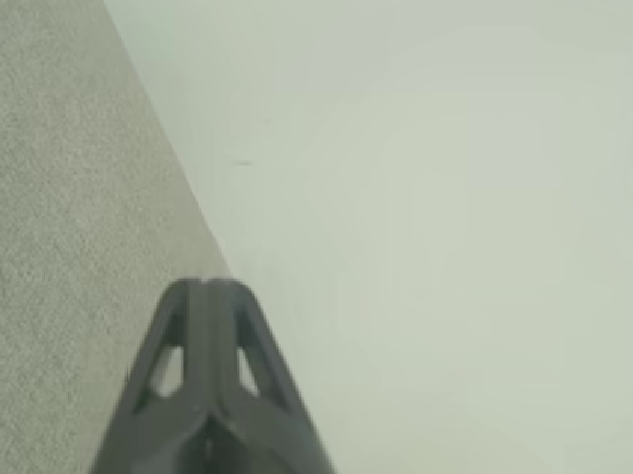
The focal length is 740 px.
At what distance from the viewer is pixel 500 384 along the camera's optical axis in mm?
834

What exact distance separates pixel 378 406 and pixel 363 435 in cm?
5.2

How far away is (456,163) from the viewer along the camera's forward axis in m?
0.673

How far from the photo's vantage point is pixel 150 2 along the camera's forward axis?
0.570m

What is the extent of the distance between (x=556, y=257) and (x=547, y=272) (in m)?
0.018

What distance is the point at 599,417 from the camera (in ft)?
2.848

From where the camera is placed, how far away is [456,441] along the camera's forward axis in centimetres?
88.9

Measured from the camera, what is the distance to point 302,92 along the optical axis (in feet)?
2.048

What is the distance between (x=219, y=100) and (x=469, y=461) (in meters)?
0.537

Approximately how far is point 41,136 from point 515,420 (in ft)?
2.383

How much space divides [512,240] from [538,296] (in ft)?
0.248

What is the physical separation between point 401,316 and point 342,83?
0.263 metres

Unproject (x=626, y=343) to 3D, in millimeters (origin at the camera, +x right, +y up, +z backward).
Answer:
(307, -105, -806)

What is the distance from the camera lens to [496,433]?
88.1cm

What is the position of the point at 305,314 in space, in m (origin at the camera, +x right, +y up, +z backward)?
(-0.010, -0.077, -0.768)

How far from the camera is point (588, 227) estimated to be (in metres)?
0.719

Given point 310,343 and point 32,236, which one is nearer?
point 32,236

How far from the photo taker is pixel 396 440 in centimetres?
88.4

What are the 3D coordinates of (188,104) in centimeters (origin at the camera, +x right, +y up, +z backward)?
(-10.7, 11.6, -62.4)
